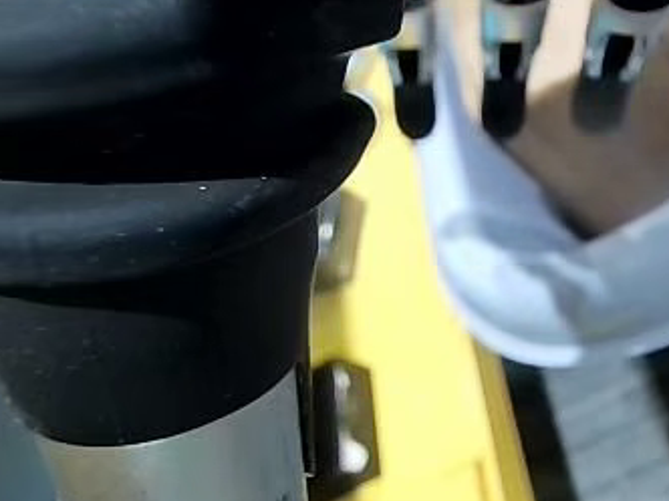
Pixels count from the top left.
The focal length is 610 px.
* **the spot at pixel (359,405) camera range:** 642 mm
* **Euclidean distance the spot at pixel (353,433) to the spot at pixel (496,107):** 524 mm
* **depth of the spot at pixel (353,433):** 621 mm
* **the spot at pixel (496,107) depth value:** 143 mm
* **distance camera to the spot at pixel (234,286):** 63 mm
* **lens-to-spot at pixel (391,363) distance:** 659 mm
